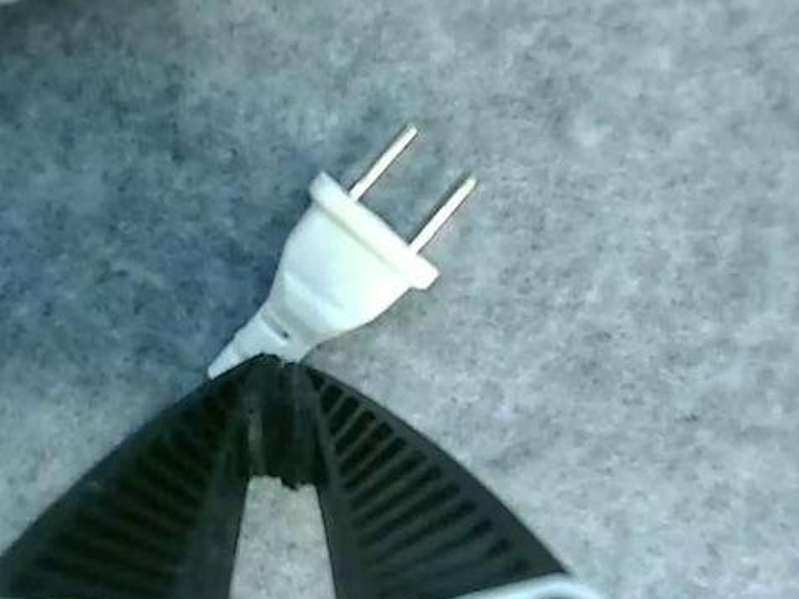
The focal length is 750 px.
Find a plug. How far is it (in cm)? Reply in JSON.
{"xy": [348, 264], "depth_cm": 12.4}
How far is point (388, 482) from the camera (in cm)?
9.9
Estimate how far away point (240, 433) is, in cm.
11.3
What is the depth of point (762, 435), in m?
0.14
